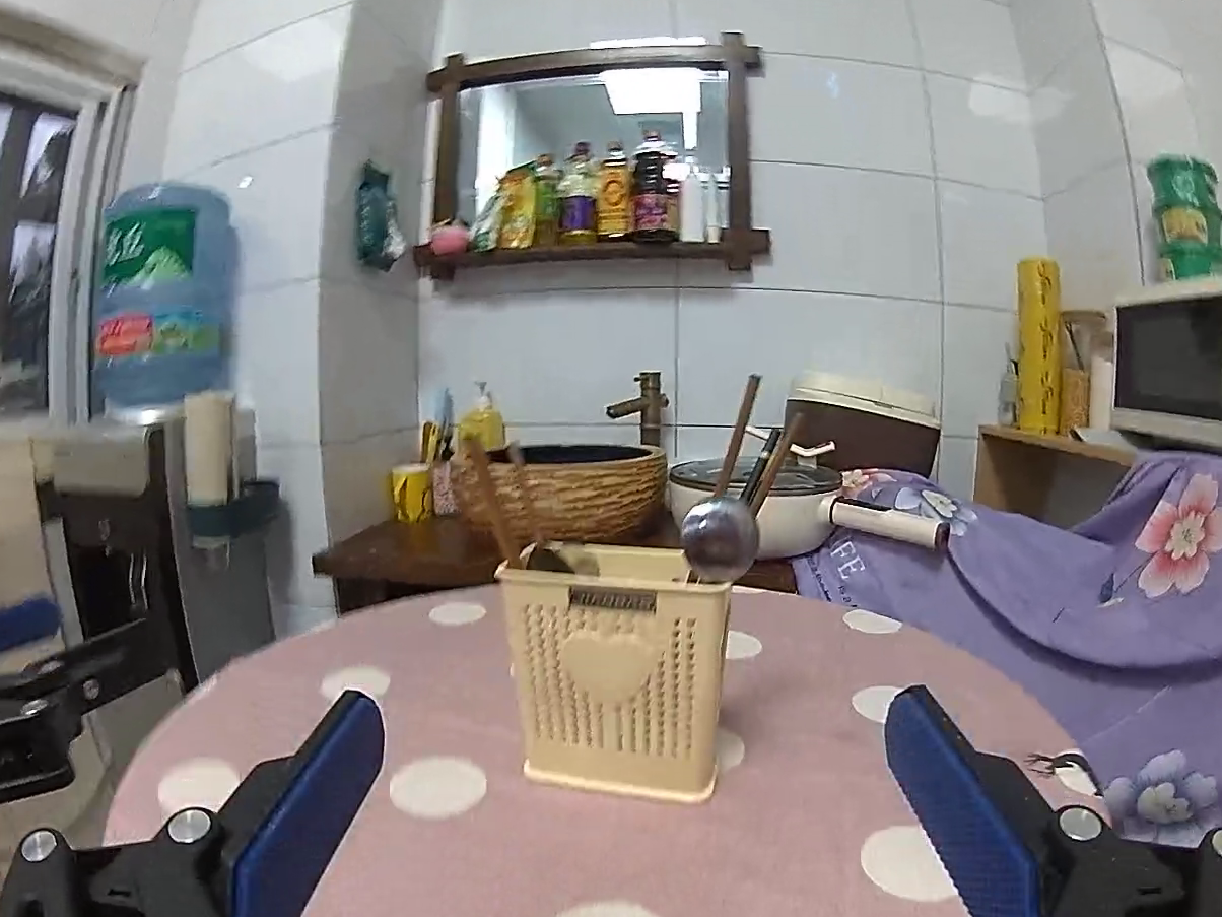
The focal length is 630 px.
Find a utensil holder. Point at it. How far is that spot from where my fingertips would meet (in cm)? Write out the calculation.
Where the fingertips would meet: at (637, 682), depth ≈ 12.9 cm
Utensil holder: at (619, 654), depth ≈ 36.6 cm
Forward = object depth - fingertip depth = 36.6 - 12.9 = 23.7 cm
Right of the fingertips ≈ -0.9 cm
Down from the fingertips ≈ 4.9 cm
Straight-line distance = sqrt(forward^2 + right^2 + down^2) = sqrt(23.7^2 + (-0.9)^2 + 4.9^2) = 24.2 cm
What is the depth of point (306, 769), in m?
0.080
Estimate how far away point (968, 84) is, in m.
1.082
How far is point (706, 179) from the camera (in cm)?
117.3
